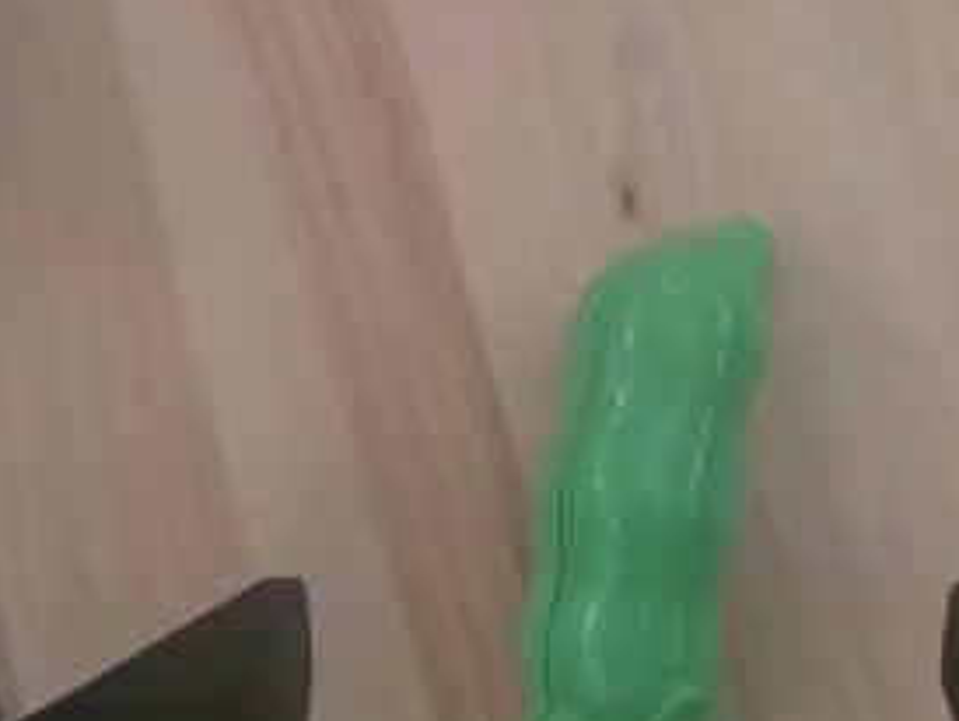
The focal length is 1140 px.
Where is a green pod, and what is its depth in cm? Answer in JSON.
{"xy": [638, 481], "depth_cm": 15.7}
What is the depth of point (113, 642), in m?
0.190
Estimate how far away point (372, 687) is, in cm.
18.6
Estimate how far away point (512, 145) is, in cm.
19.1
